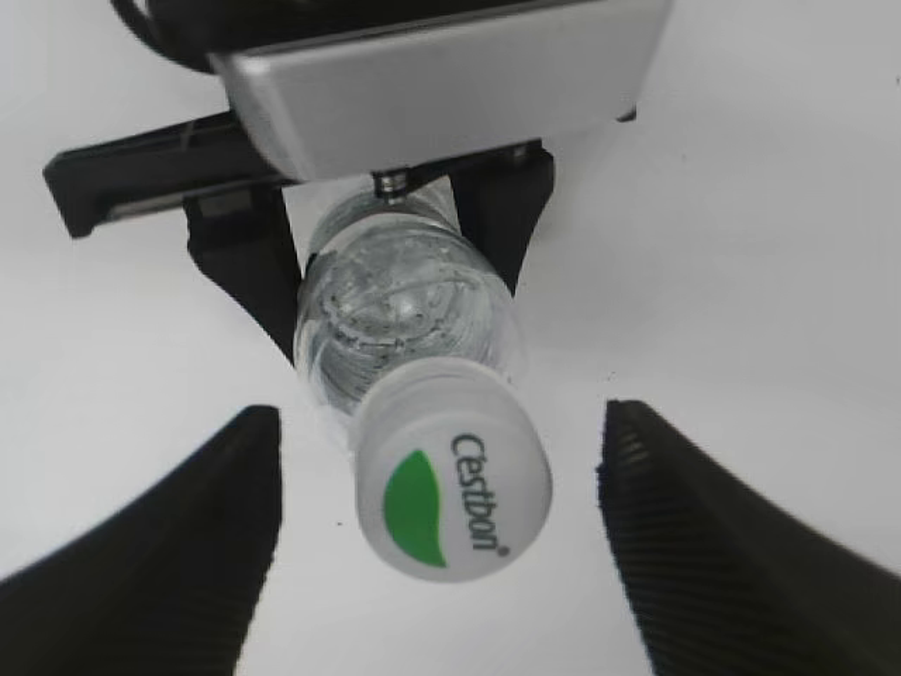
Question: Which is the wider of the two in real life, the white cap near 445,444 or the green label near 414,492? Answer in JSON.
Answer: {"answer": "white cap"}

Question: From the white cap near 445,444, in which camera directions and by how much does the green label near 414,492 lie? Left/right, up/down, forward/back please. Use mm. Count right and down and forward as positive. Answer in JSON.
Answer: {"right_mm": -5, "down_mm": 7, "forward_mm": 1}

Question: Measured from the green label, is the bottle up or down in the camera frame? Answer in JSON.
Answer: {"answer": "up"}

